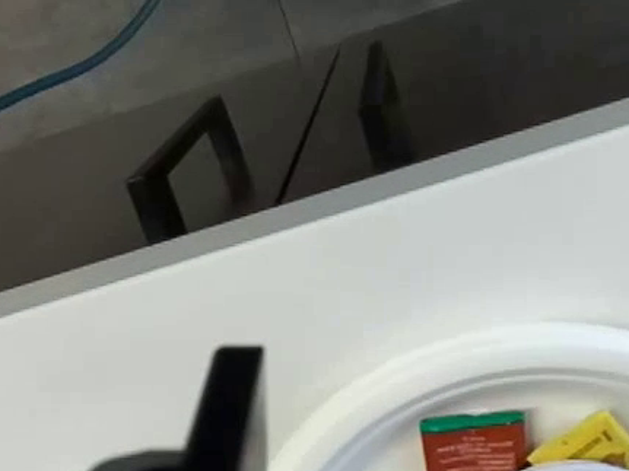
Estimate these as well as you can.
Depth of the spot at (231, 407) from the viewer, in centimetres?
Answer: 13.5 centimetres, roughly.
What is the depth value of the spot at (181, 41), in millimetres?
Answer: The camera is 1167 millimetres from the spot at (181, 41).
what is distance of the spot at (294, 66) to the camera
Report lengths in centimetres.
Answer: The camera is 107.3 centimetres from the spot at (294, 66).
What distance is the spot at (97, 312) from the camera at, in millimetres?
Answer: The spot at (97, 312) sits about 377 millimetres away.
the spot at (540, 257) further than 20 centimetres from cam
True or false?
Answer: true
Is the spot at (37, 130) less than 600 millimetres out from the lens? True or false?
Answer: false
